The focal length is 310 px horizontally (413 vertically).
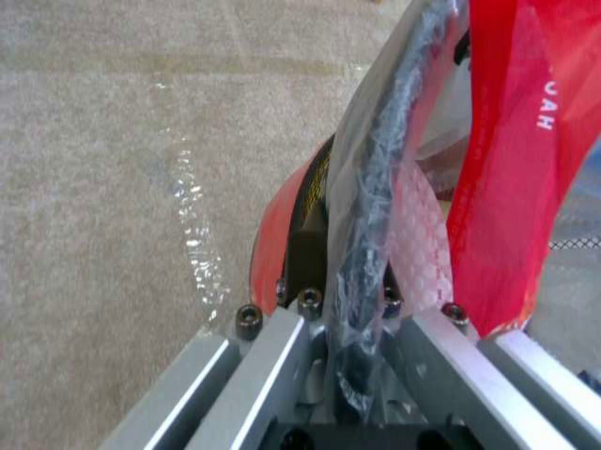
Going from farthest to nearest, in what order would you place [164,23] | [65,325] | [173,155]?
[164,23] → [173,155] → [65,325]

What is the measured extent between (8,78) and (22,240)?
0.218 metres

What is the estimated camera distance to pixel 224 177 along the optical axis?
535 millimetres

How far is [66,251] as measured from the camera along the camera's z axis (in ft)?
1.292

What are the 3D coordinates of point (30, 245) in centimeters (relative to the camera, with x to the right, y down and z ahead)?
(-34.5, 2.3, 38.2)

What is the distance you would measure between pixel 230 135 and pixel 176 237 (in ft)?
0.624

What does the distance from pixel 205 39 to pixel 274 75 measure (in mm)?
159

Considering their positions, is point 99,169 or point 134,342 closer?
point 134,342

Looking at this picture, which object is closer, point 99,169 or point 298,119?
point 99,169

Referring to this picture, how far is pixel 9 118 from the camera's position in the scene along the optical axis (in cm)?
43.5

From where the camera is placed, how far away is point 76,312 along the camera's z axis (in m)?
0.372

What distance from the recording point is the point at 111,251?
0.415 metres

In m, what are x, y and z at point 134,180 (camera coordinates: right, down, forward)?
(-0.259, -0.049, 0.469)

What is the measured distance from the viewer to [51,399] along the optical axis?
33.1 cm

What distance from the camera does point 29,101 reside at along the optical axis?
45.7 cm

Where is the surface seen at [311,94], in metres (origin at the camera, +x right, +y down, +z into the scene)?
(0.022, -0.226, 0.720)

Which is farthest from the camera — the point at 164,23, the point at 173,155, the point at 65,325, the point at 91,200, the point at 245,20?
the point at 245,20

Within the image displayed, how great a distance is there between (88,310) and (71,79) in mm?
307

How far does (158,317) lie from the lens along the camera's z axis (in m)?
0.404

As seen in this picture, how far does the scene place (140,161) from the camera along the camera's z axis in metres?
0.485

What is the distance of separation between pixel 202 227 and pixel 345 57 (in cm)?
57.3

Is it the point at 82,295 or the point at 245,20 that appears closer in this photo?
the point at 82,295

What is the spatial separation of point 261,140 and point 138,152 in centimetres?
22.1
